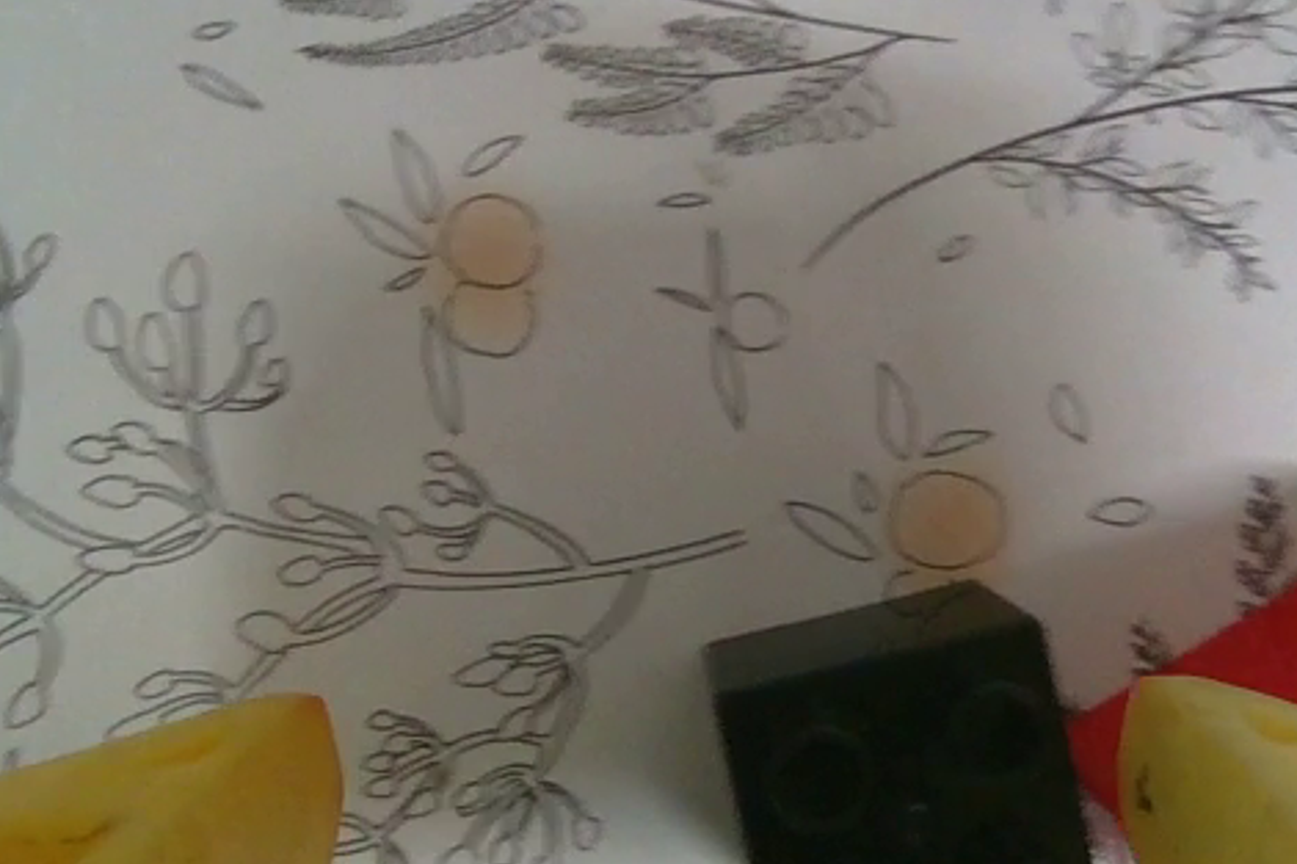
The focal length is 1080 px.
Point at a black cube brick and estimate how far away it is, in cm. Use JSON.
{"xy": [903, 779], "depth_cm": 9.7}
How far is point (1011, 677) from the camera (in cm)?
9.8
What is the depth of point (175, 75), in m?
0.115
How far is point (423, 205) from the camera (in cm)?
11.6
